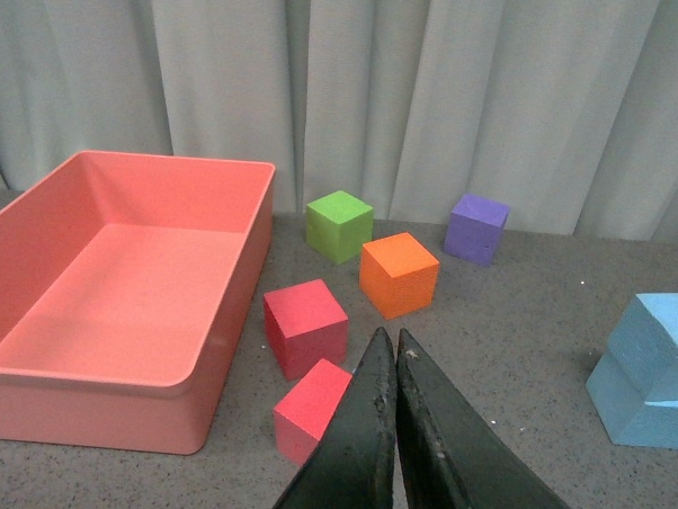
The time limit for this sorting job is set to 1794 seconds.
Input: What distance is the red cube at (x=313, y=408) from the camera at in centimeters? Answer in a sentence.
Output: The estimated depth of the red cube at (x=313, y=408) from the camera is 32.0 centimeters.
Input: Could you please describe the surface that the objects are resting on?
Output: The objects are resting on a grey, speckled surface.
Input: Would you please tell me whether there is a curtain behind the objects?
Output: Yes, a pale curtain hangs behind the objects.
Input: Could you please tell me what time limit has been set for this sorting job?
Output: The time limit for this sorting job is 1794 seconds.
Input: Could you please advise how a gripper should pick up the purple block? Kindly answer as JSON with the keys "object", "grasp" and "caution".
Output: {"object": "purple block", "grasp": "close the jaws on two opposite side faces", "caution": "avoid knocking the neighbouring blocks on the approach"}
